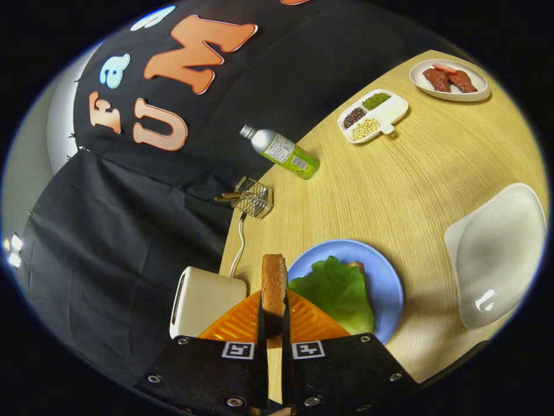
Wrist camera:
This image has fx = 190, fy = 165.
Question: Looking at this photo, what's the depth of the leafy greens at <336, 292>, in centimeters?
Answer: 18.1 cm

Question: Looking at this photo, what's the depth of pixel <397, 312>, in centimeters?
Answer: 12.6 cm

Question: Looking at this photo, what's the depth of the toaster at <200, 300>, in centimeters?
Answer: 31.9 cm

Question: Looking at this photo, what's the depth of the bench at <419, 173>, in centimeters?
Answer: 19.0 cm

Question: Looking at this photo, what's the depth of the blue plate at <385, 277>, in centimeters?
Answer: 16.4 cm

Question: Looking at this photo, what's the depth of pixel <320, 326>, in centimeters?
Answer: 8.4 cm

